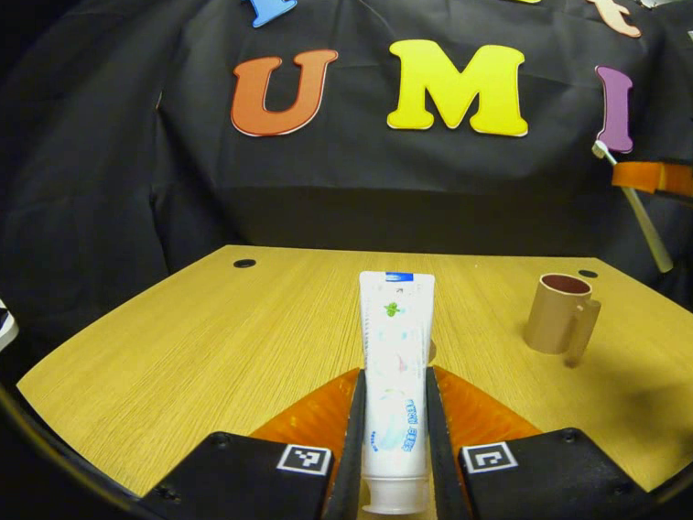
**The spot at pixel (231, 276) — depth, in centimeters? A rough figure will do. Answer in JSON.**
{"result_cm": 57}

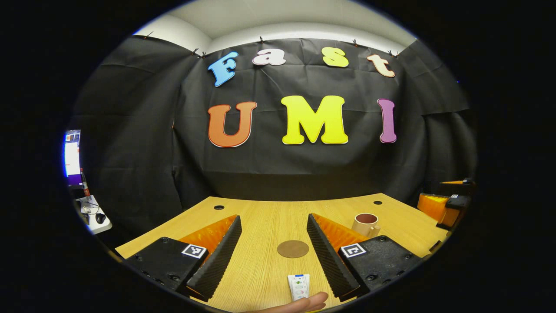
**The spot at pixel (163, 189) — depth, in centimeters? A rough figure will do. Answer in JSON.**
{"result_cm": 52}

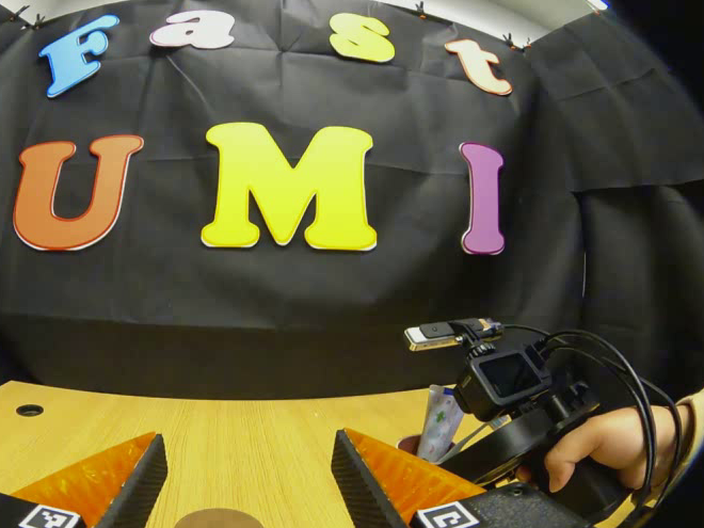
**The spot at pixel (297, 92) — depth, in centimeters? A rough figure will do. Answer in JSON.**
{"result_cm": 69}

